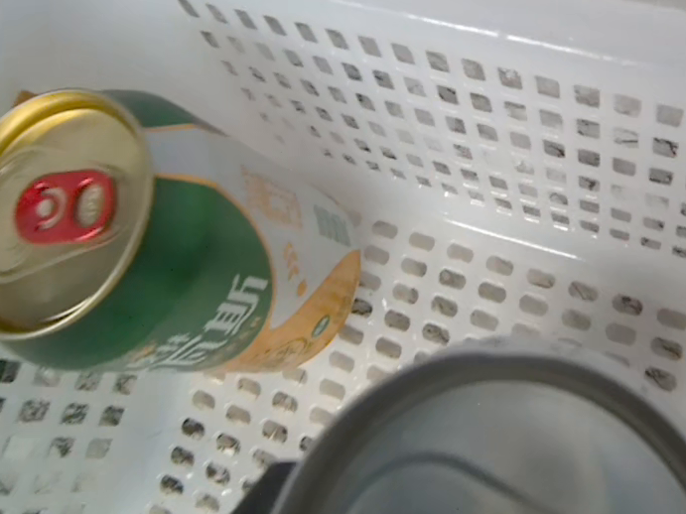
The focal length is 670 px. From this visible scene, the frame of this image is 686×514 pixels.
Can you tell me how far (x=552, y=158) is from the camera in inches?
7.35

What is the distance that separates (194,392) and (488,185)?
0.14 m

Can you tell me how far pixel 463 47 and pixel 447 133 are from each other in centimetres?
4.2

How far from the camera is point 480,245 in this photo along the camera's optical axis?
24.6 cm

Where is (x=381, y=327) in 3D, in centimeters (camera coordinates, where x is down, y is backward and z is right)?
(2.3, -25.7, 1.7)

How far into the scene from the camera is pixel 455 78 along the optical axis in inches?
6.92

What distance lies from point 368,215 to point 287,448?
82mm

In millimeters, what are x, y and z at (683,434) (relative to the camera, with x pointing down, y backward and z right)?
(20, -79, 42)

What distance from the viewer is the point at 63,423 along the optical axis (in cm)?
26.1

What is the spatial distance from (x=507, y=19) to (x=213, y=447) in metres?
0.19

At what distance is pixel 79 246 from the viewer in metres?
0.17

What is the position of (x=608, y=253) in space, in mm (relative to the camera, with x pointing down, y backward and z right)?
(-1, -221, 92)

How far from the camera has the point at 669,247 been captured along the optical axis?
0.652 feet

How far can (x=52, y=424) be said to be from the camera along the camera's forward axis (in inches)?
10.18

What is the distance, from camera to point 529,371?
0.288ft

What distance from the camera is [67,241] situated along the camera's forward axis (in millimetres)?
170
